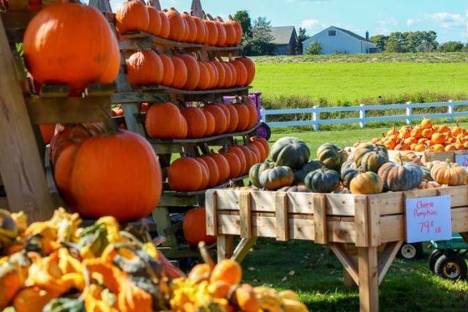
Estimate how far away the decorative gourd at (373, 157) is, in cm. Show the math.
Endpoints: (352, 158), (388, 157)
Actual span ≈ 28.3 cm
Span in pixels = √((388 - 352)² + (158 - 157)²) = 36 px
Focal length ≈ 800 px
Distance = focal length · actual span / span in pixels = 800 · 28.3 / 36 = 628.9 cm
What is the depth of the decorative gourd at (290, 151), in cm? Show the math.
Endpoints: (269, 156), (310, 156)
Actual span ≈ 34.3 cm
Span in pixels = 310 - 269 = 41 px
Distance = focal length · actual span / span in pixels = 800 · 34.3 / 41 = 669.3 cm
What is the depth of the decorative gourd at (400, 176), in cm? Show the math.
Endpoints: (378, 175), (423, 175)
Actual span ≈ 32.6 cm
Span in pixels = 423 - 378 = 45 px
Distance = focal length · actual span / span in pixels = 800 · 32.6 / 45 = 579.6 cm
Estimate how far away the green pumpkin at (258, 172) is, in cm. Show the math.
Endpoints: (266, 161), (253, 186)
Actual span ≈ 23.2 cm
Span in pixels = √((266 - 253)² + (186 - 161)²) = 28 px
Distance = focal length · actual span / span in pixels = 800 · 23.2 / 28 = 662.9 cm
